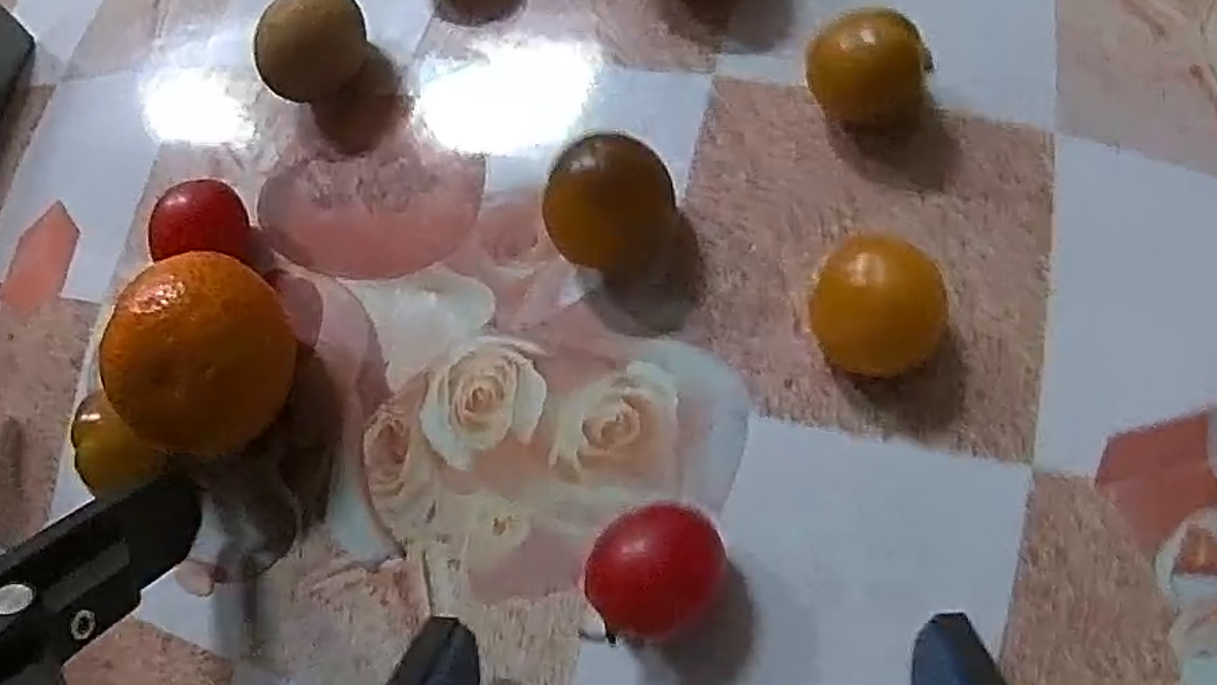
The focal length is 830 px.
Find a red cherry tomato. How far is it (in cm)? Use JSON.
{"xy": [656, 572], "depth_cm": 11.4}
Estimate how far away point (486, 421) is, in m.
0.139
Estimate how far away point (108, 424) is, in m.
0.129
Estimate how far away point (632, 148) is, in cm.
12.6
